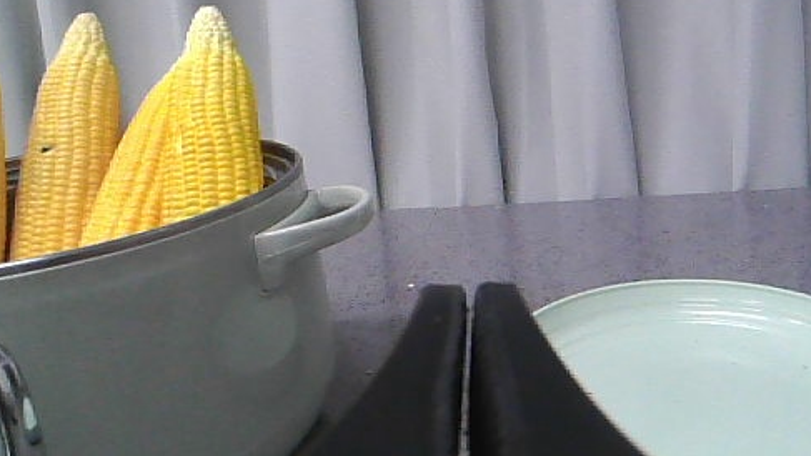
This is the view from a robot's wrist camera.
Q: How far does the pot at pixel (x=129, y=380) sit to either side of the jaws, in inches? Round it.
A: Left 5 inches
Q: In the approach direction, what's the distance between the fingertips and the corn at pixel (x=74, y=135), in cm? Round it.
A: 31 centimetres
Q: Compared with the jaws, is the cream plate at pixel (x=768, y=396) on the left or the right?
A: Right
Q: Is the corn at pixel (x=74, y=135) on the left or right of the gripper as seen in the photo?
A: Left
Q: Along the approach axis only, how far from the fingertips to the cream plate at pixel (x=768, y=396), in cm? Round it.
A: 22 centimetres
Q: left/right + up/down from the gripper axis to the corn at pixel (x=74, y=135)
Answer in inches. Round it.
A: Left 8 inches, down 3 inches
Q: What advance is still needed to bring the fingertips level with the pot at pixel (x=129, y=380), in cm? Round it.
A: 15 centimetres
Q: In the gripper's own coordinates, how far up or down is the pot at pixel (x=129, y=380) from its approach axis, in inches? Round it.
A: Down 5 inches
